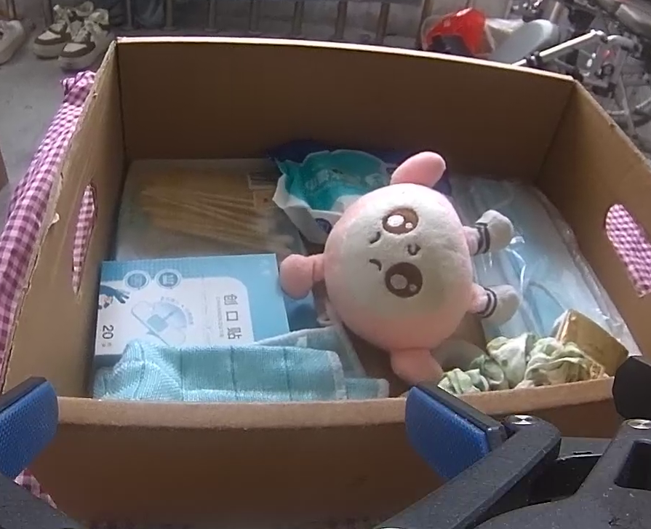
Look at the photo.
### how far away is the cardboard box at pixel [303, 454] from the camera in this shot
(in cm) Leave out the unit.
18.1

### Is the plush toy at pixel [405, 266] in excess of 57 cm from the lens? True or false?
false

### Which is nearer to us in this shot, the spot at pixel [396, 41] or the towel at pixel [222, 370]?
towel at pixel [222, 370]

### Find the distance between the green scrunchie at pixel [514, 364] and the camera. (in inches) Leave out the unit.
10.6

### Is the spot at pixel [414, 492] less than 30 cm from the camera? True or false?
true

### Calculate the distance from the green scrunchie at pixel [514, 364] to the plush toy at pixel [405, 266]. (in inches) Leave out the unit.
3.0

